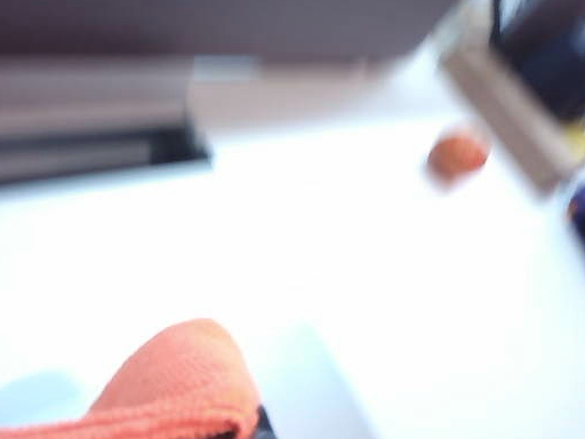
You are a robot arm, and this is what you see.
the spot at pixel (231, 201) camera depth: 554 millimeters
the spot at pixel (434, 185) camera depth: 743 millimeters
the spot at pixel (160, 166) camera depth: 541 millimeters
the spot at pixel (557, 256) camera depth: 780 millimeters
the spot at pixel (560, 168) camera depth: 805 millimeters
